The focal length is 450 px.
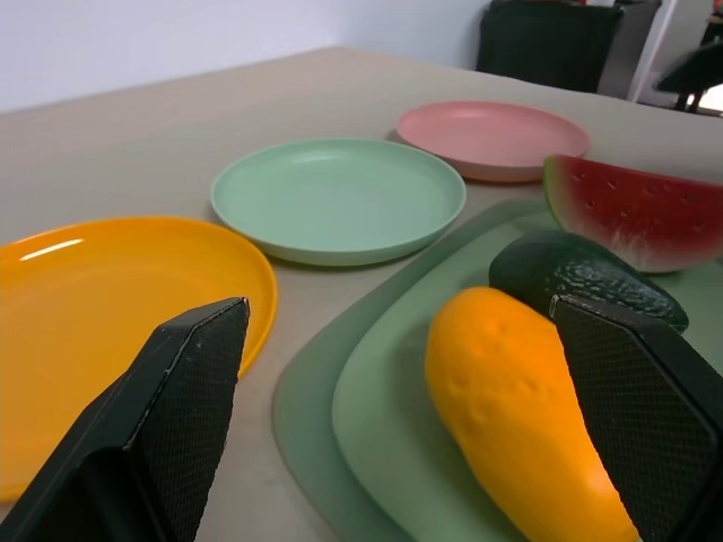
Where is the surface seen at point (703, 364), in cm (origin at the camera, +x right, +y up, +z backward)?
(5.2, -1.4, -6.7)

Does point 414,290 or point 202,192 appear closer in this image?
point 414,290

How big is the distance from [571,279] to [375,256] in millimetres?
114

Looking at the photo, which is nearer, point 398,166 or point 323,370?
point 323,370

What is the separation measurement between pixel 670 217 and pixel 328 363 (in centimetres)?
21.0

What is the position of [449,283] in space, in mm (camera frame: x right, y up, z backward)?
(50, -6, -257)

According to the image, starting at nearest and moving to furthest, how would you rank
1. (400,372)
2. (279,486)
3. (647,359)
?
(647,359), (279,486), (400,372)

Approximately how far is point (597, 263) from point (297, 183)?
243 millimetres

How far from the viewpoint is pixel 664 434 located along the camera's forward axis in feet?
0.22

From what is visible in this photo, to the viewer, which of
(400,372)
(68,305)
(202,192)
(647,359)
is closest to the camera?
(647,359)

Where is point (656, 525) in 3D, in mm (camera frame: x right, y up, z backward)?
(45, -39, -68)

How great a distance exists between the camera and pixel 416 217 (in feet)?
1.05

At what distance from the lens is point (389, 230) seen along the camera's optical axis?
308mm

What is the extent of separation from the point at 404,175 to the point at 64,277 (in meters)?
0.26

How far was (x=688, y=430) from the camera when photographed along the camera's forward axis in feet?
0.20

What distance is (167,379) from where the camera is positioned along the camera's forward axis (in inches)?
2.53

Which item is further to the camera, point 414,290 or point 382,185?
point 382,185

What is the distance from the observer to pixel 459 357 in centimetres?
14.9

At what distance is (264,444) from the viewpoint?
0.577 ft

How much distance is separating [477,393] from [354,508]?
6.0 cm

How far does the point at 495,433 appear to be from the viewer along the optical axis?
0.13m

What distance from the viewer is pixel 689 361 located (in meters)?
0.07
